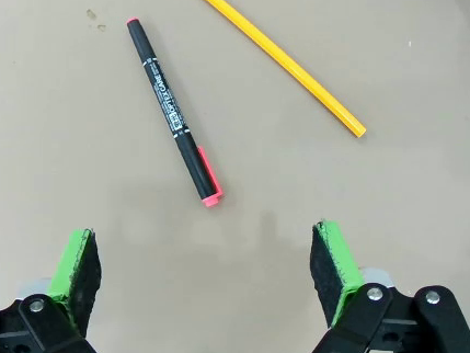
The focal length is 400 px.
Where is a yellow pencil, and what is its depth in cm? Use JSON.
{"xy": [263, 45], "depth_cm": 24.8}
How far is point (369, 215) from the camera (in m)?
0.231
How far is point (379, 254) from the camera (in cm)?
22.6
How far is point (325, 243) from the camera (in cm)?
12.3
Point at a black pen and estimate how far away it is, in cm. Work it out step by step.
Location: (171, 111)
Opposite edges: (130, 19), (215, 204)
Apparent size = √((215 − 130)² + (204 − 19)²) = 204 px
Real size ≈ 13.3 cm
Depth = focal length × real size / apparent size = 400 × 13.3 / 204 = 26.1 cm
